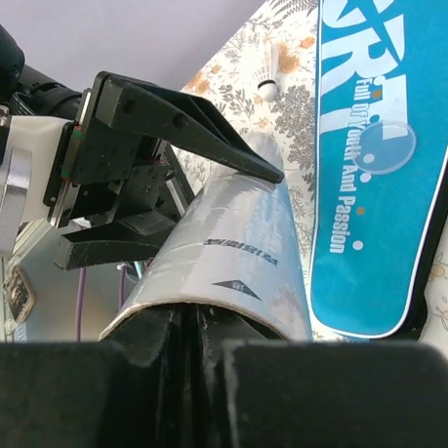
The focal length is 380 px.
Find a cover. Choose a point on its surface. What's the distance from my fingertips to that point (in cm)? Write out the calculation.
Where the fingertips would meet: pixel (185, 276), depth ≈ 14.9 cm
Cover: pixel (391, 154), depth ≈ 41.0 cm
Forward = object depth − fingertip depth = 41.0 − 14.9 = 26.1 cm
Right of the fingertips ≈ 21.9 cm
Down from the fingertips ≈ -9.7 cm
Straight-line distance = √(forward² + right² + down²) = √(26.1² + 21.9² + (-9.7)²) = 35.4 cm
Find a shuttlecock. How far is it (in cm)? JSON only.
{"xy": [269, 71], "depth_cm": 56.3}
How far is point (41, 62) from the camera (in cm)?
65.6
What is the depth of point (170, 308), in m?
0.099
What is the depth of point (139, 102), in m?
0.190
